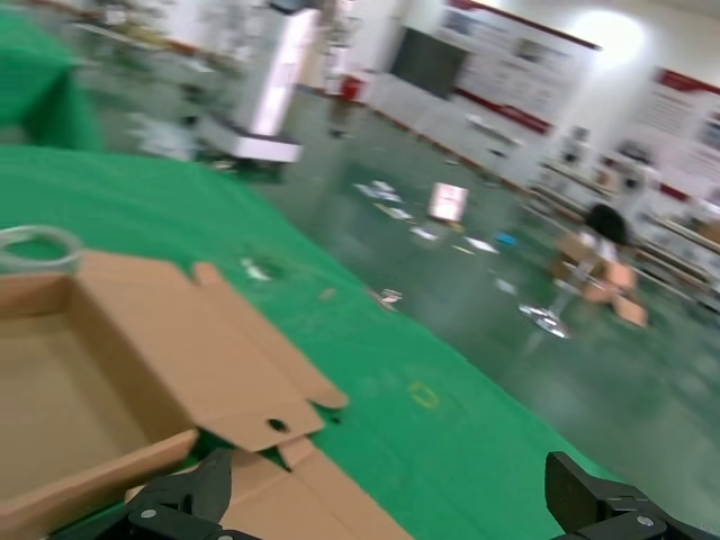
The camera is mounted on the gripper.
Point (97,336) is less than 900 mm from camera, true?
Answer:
Yep.
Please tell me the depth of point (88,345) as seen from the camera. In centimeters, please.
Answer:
45 cm.
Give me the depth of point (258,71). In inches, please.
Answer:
117 in.
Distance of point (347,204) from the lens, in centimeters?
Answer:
337 cm.
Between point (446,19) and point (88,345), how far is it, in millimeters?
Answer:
5258 mm.
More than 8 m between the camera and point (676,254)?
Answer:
Nope.
